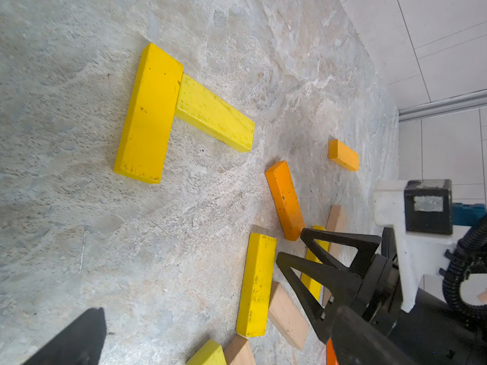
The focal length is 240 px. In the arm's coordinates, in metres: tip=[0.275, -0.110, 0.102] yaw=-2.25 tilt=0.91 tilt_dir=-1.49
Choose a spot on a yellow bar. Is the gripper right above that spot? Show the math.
Yellow bar: at (253, 315)
Going straight down, the gripper lands at: (127, 273)
Gap right in the picture ≈ 0.114 m
Gap up in the picture ≈ -0.053 m
Picture right, in the arm's axes = (cos(yaw), sin(yaw)) = (cos(-2.25), sin(-2.25)) = (-0.628, -0.778)
Picture up, in the arm's axes = (-sin(yaw), cos(yaw)) = (0.778, -0.628)
Move = gap right * picture right + gap up * picture up = 0.114 * (-0.628, -0.778) + (-0.053) * (0.778, -0.628) = (-0.113, -0.055) m
Target = tip + move = (0.275, -0.110) + (-0.113, -0.055) = (0.162, -0.165) m
Length of the move = sqrt((-0.113)^2 + (-0.055)^2) = 0.126 m
Lined up (within 0.02 m)? 0.126 >= 0.02, so no
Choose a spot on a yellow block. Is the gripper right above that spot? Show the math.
Yellow block: at (140, 156)
Going straight down, the gripper lands at: (127, 273)
Gap right in the picture ≈ 0.000 m
Gap up in the picture ≈ 0.071 m
Picture right, in the arm's axes = (cos(yaw), sin(yaw)) = (cos(-2.25), sin(-2.25)) = (-0.628, -0.778)
Picture up, in the arm's axes = (-sin(yaw), cos(yaw)) = (0.778, -0.628)
Move = gap right * picture right + gap up * picture up = 0.000 * (-0.628, -0.778) + 0.071 * (0.778, -0.628) = (0.055, -0.045) m
Target = tip + move = (0.275, -0.110) + (0.055, -0.045) = (0.330, -0.155) m
Length of the move = sqrt(0.055^2 + (-0.045)^2) = 0.071 m
Lined up (within 0.02 m)? 0.071 >= 0.02, so no
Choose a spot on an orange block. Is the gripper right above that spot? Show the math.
Orange block: at (279, 178)
Going straight down, the gripper lands at: (127, 273)
Gap right in the picture ≈ 0.157 m
Gap up in the picture ≈ 0.068 m
Picture right, in the arm's axes = (cos(yaw), sin(yaw)) = (cos(-2.25), sin(-2.25)) = (-0.628, -0.778)
Picture up, in the arm's axes = (-sin(yaw), cos(yaw)) = (0.778, -0.628)
Move = gap right * picture right + gap up * picture up = 0.157 * (-0.628, -0.778) + 0.068 * (0.778, -0.628) = (-0.046, -0.165) m
Target = tip + move = (0.275, -0.110) + (-0.046, -0.165) = (0.229, -0.275) m
Length of the move = sqrt((-0.046)^2 + (-0.165)^2) = 0.171 m
Lined up (within 0.02 m)? 0.171 >= 0.02, so no
